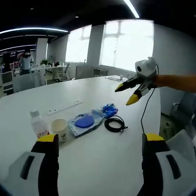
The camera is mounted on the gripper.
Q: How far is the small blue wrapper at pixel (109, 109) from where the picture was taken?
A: around 0.6 m
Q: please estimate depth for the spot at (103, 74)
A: around 2.6 m
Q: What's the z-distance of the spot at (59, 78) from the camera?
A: around 2.7 m
